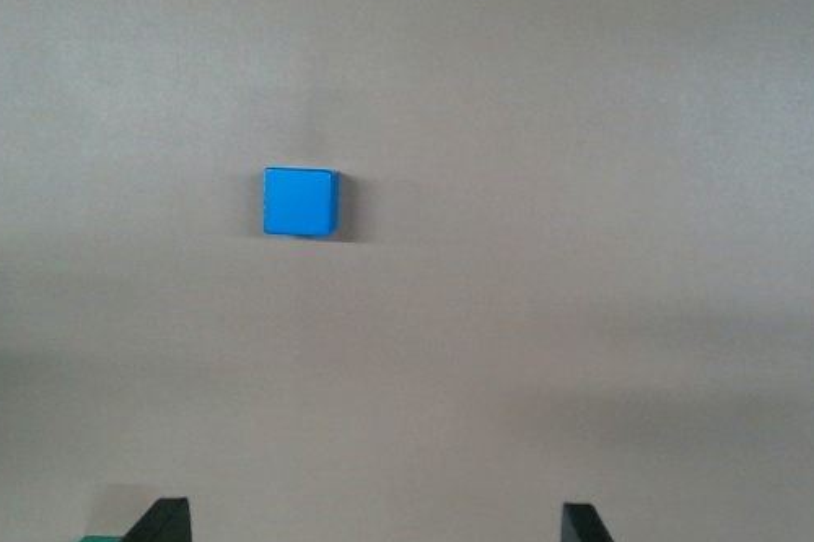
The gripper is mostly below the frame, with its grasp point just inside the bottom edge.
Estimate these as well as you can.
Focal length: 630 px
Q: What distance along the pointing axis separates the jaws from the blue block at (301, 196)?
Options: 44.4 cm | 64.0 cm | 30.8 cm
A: 30.8 cm
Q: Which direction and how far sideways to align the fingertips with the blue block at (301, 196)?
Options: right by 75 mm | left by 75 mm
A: left by 75 mm
